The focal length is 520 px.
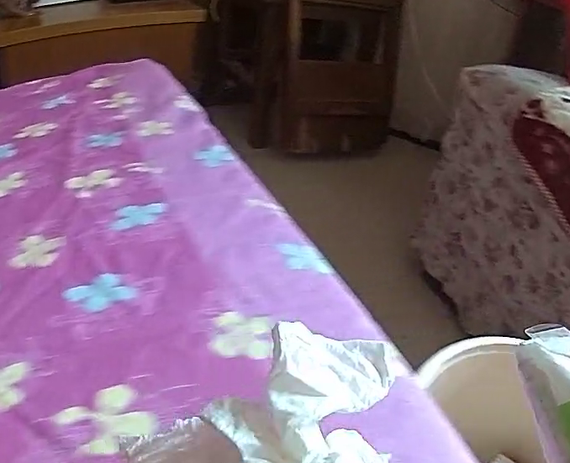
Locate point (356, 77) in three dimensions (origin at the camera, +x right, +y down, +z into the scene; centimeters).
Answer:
(19.7, -44.7, 142.6)

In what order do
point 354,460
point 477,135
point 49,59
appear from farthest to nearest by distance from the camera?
point 49,59, point 477,135, point 354,460

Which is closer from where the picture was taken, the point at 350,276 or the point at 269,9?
the point at 350,276

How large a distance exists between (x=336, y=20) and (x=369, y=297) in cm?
84.9

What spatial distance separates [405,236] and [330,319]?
95.2 cm

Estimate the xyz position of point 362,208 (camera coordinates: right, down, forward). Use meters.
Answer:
(0.196, -0.061, 1.312)

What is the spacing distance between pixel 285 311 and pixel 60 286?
14.7 centimetres

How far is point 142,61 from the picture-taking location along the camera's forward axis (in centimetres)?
69.3

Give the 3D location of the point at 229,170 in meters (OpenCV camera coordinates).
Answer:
(-0.049, -0.056, 0.465)

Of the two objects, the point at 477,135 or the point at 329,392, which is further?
the point at 477,135

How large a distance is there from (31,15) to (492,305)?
1.38 metres

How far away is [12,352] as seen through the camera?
0.866ft

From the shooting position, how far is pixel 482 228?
89.1cm

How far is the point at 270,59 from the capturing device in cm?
137.2

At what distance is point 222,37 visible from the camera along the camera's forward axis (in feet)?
5.38

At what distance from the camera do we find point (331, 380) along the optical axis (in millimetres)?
115

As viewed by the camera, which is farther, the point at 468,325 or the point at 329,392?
the point at 468,325

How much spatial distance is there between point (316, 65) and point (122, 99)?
85.8 centimetres

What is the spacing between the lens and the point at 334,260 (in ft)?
3.65

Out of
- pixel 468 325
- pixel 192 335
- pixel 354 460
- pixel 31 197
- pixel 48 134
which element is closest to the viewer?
pixel 354 460

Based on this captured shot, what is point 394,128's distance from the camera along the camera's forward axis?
5.557ft

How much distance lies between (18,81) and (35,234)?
3.486 ft

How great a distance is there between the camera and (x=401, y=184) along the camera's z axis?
4.782ft
